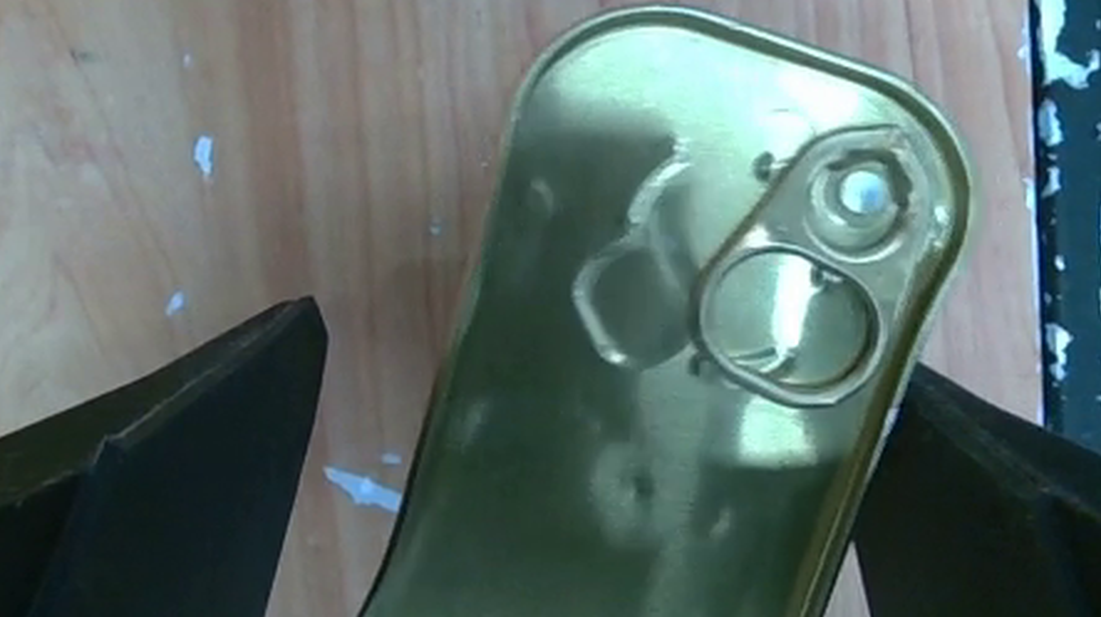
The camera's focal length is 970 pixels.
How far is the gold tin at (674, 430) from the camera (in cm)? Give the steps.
True size ≈ 5.1 cm
Edge pixels: (447, 355), (859, 492)
Apparent size = sqrt((859 - 447)^2 + (492 - 355)^2) = 434 px
Depth = focal length * true size / apparent size = 970 * 5.1 / 434 = 11.4 cm
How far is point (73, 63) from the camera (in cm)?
16.0
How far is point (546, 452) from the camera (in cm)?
11.3
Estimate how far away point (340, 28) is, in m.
0.158
